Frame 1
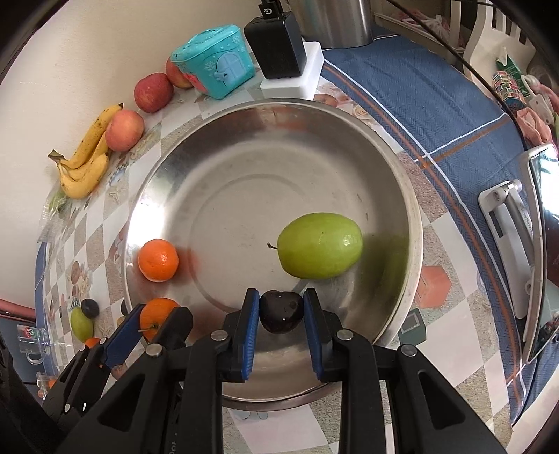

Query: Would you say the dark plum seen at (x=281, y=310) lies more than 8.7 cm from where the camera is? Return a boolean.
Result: True
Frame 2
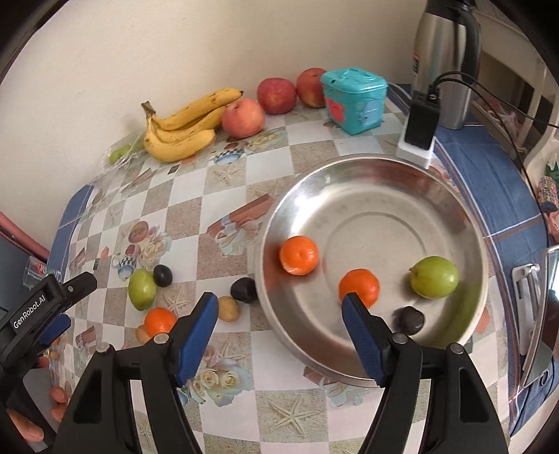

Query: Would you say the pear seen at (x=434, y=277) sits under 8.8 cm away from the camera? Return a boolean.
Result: False
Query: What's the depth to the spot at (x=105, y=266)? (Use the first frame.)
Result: About 21.2 cm
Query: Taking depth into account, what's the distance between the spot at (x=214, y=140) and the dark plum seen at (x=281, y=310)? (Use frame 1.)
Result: About 16.0 cm
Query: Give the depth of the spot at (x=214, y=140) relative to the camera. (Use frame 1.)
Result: About 17.9 cm
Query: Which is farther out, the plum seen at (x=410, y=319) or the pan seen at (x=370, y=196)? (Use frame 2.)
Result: The pan
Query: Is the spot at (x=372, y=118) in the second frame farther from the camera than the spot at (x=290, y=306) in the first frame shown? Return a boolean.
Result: True
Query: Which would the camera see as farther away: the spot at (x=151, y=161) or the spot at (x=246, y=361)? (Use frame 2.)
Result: The spot at (x=151, y=161)
